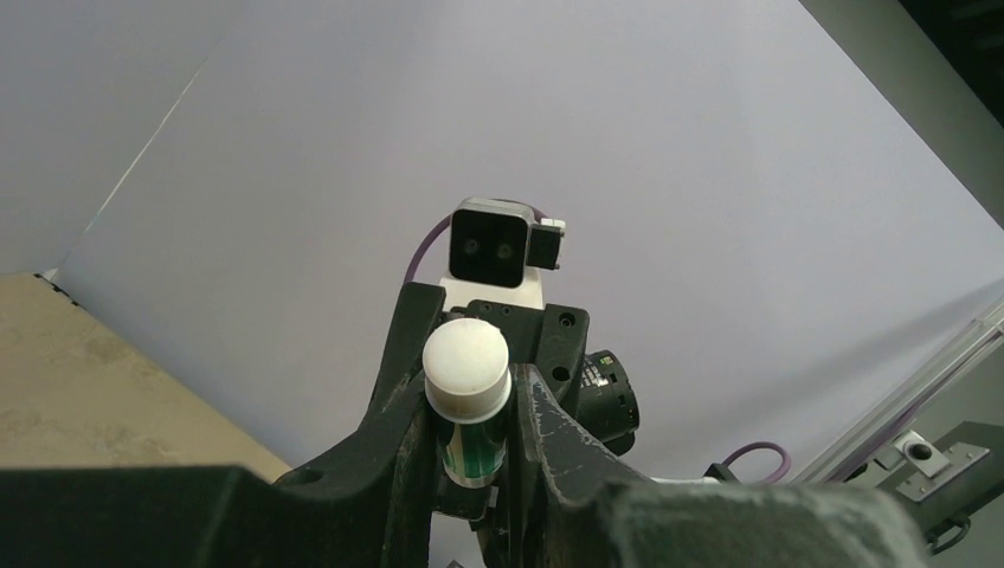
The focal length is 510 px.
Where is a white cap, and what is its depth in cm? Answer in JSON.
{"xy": [465, 354], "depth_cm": 10.6}
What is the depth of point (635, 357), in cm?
72.8
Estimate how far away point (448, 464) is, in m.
0.127
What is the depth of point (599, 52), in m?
0.644
